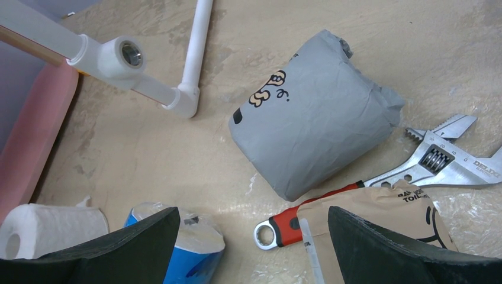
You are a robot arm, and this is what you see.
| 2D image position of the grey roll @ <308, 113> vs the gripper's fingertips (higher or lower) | Higher |
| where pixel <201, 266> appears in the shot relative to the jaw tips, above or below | Below |
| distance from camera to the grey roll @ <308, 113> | 20.8 cm |
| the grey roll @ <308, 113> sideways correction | Right by 4.6 cm |
